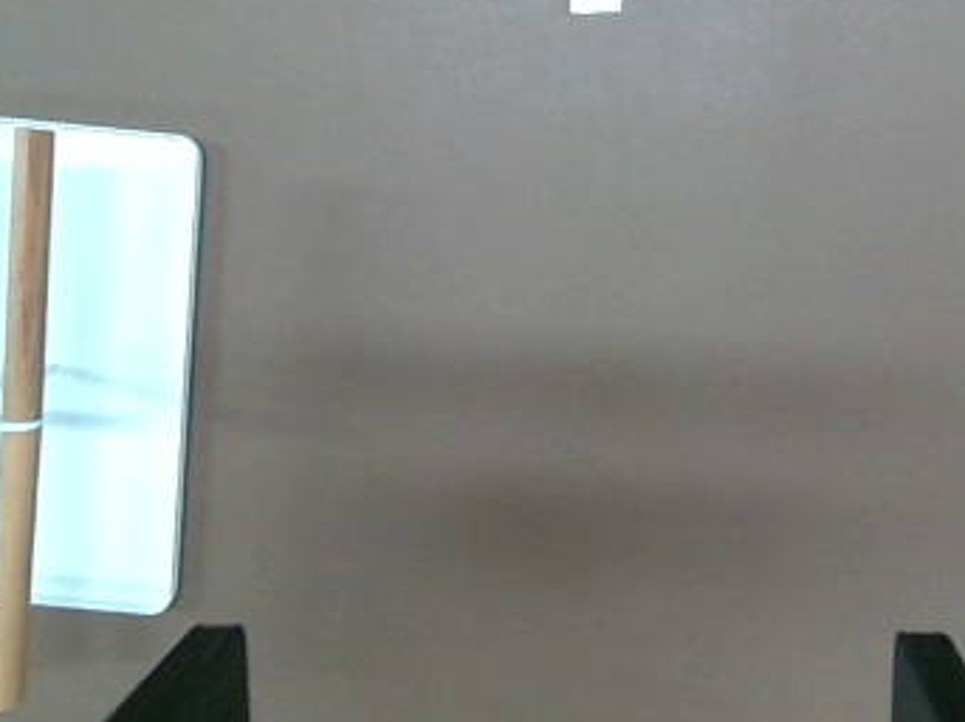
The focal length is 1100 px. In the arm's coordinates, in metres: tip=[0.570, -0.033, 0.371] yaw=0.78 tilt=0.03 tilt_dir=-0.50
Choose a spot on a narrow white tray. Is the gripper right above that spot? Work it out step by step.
Narrow white tray: pixel (122, 184)
Spot straight below the gripper: (617, 276)
Offset right in the image ≈ -0.239 m
Offset up in the image ≈ 0.052 m
Image right, in the arm's axes = (cos(yaw), sin(yaw)) = (cos(0.78), sin(0.78)) = (0.711, 0.703)
Image up, in the arm's axes = (-sin(yaw), cos(yaw)) = (-0.703, 0.711)
Move = offset right · image right + offset up · image up = -0.239 · (0.711, 0.703) + 0.052 · (-0.703, 0.711) = (-0.206, -0.131) m
New position = tip + move = (0.570, -0.033) + (-0.206, -0.131) = (0.364, -0.164) m
Length of the move = √((-0.206)² + (-0.131)²) = 0.244 m
Lined up (within 0.02 m)? 0.244 ≥ 0.02, so no
